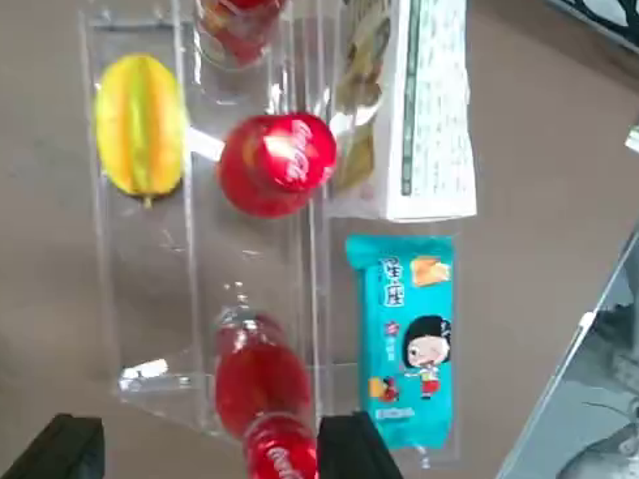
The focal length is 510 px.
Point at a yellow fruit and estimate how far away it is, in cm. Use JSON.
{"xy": [140, 111], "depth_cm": 35.8}
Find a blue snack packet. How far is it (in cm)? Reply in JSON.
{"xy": [406, 273], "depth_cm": 26.1}
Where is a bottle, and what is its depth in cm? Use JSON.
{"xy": [264, 394], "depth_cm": 22.9}
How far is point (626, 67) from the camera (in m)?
0.454
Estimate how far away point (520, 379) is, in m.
0.477
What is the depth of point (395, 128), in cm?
19.1
